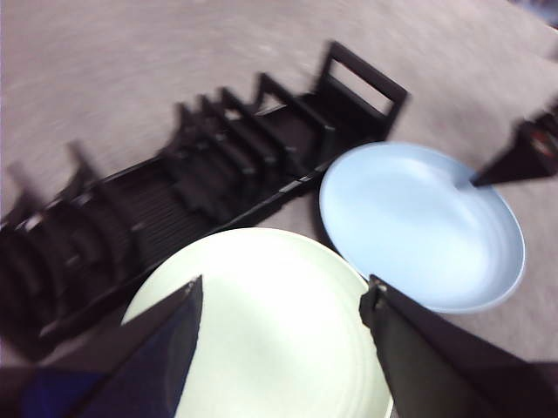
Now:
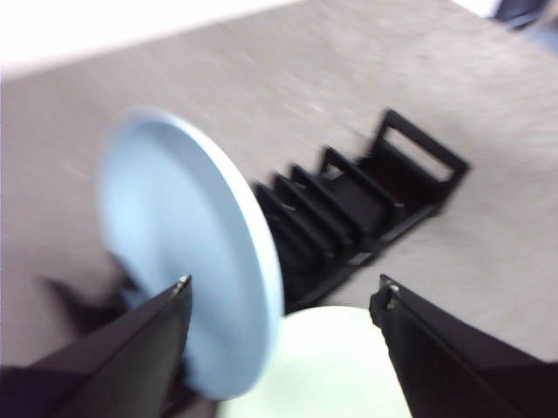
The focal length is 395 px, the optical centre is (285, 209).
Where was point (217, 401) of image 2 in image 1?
hidden
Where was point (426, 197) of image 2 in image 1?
[368, 132]
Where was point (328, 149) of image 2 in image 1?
[262, 76]
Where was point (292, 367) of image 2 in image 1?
[212, 288]
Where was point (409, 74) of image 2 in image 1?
[366, 21]
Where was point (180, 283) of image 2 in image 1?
on the gripper
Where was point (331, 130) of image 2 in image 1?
[279, 70]
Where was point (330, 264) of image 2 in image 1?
[252, 183]
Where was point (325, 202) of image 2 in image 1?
[252, 123]
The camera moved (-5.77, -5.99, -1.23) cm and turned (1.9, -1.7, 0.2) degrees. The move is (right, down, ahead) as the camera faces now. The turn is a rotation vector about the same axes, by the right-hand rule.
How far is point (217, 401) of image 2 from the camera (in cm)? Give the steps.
Same point in image 1: hidden, so can't triangulate
Depth by eye ~ 32.9 cm
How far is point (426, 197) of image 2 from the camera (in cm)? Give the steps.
Same point in image 1: (368, 132)
Lens distortion: small
Corrected for the turn = (368, 132) rotated by (-1.9, 1.7, -0.2) degrees = (380, 145)
Parallax in y = 145 - 197 = -52 px
Pixels from centre = 145 - 209 = -64 px
Depth = (focal length * move down - pixels from centre * move ahead) / parallax = (395 * (-5.99) - (-64) * (-1.23)) / (-52) = (-2366.05 - 78.72) / (-52) = -2444.77 / (-52) = 47.0 cm
